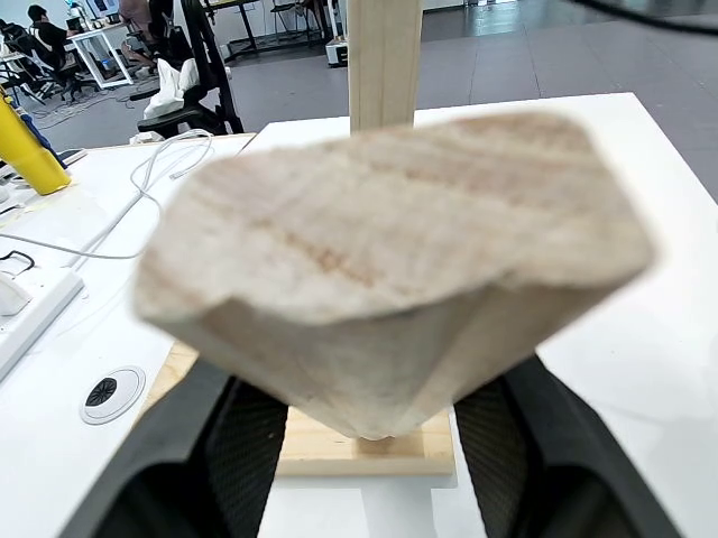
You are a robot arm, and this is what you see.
Prompt: In terms of depth, which comes first from the camera: the spot at (611, 206) or the spot at (334, 398)? Use a full sentence.
Response: Between the spot at (334, 398) and the spot at (611, 206), the nearer to the camera turns out to be the spot at (611, 206).

Prompt: Between the spot at (666, 193) and the spot at (18, 149), which is nearer the lens? Use a full sentence.
Response: Between the spot at (666, 193) and the spot at (18, 149), the nearer to the camera turns out to be the spot at (666, 193).

Prompt: What's the depth to the spot at (367, 416)? [meters] Use a full sentence.
Response: The distance between the lens and the spot at (367, 416) is 0.081 m.

Prompt: Estimate how far from the lens the spot at (408, 168) is. [meters] Use a full sentence.
Response: Along the camera's viewing axis, the spot at (408, 168) is 0.044 m out.

Prompt: what is distance between the spot at (367, 416) and the spot at (18, 149)
[meters] Use a full sentence.
Response: The distance of the spot at (367, 416) from the spot at (18, 149) is about 0.886 m.

Prompt: distance from camera to the spot at (272, 323)? [meters] Use a full sentence.
Response: Relative to the camera, the spot at (272, 323) sits at a depth of 0.043 m.

